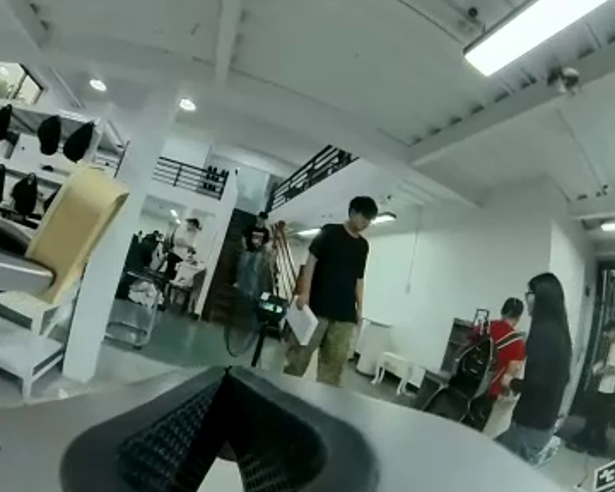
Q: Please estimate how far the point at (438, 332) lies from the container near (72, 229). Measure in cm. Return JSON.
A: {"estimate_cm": 393}
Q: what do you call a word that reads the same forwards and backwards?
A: A palindrome
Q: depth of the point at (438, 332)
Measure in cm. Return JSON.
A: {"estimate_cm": 339}
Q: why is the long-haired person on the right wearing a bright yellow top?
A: Their top is dark, not yellow.
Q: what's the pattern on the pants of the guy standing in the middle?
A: His pants have a camouflage-style pattern.
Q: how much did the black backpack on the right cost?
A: I can't tell the backpack's price from a photo.
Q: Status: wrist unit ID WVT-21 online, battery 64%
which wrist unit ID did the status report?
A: The status reported wrist unit ID WVT-21.
